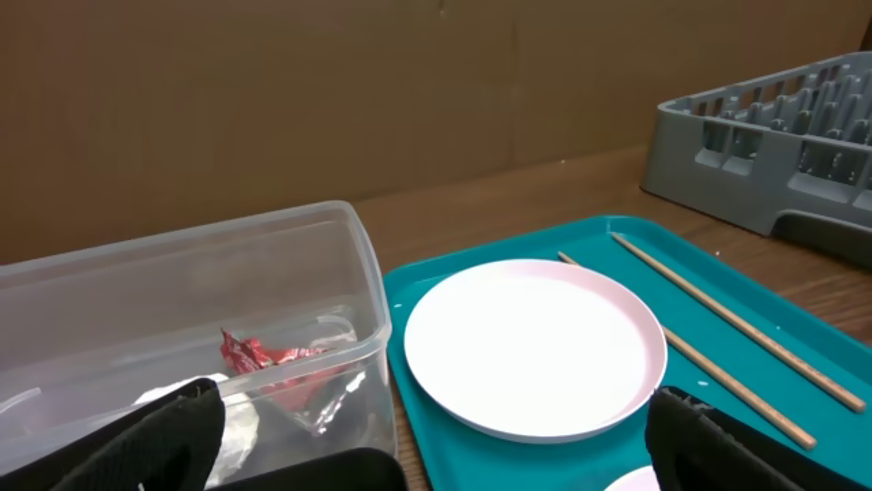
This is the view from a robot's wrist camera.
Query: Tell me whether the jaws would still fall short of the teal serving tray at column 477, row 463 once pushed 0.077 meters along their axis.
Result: yep
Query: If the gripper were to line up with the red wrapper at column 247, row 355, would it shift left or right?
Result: left
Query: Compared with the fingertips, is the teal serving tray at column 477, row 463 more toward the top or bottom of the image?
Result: bottom
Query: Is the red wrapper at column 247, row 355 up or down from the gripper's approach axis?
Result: down
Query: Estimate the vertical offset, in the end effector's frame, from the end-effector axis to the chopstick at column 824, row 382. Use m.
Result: down by 0.132 meters
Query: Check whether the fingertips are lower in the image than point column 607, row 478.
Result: nope
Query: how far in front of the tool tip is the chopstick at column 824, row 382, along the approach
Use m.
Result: ~0.148 meters
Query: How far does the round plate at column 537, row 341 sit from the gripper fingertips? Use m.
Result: ~0.261 meters
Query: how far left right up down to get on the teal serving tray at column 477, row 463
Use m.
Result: right by 0.026 meters; down by 0.160 meters
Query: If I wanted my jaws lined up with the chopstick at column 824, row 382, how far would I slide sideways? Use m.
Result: right by 0.254 meters
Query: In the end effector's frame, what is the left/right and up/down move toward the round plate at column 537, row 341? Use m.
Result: right by 0.079 meters; down by 0.143 meters
